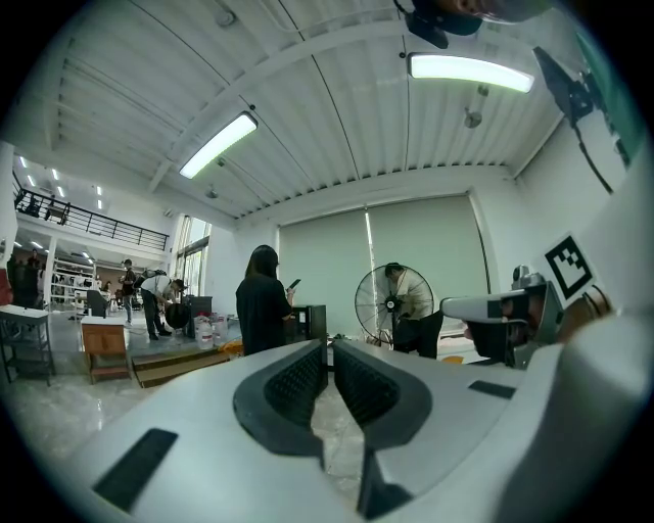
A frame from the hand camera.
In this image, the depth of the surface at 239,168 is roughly 1810 millimeters.
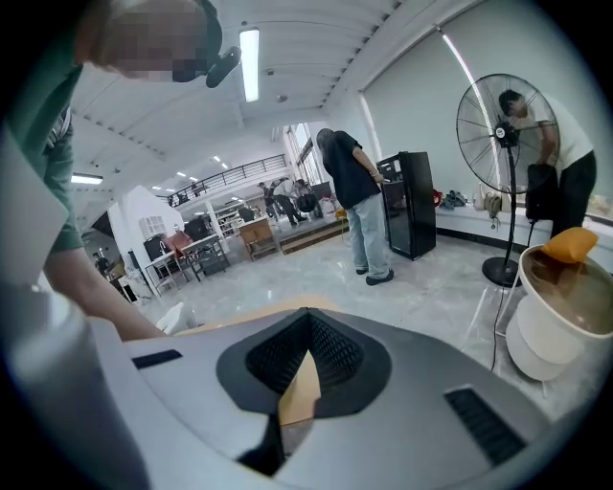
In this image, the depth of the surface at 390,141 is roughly 1952 millimeters.
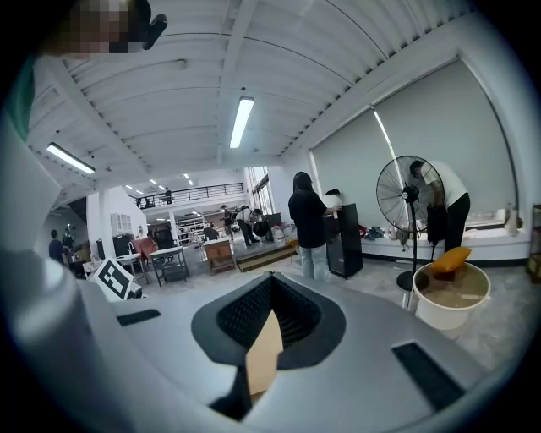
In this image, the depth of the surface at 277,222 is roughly 4059 millimeters.
